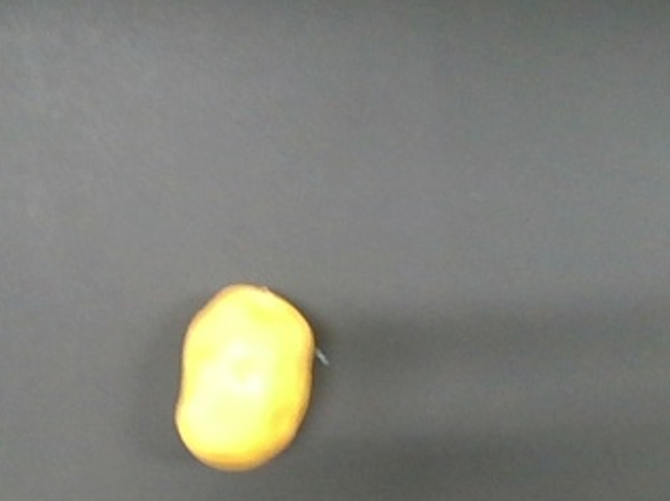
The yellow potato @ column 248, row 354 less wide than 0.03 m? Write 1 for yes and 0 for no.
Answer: 0
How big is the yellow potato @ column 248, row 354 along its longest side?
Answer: Looks like 0.095 m.
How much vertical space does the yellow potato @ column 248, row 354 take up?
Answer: It stands 0.053 m high.
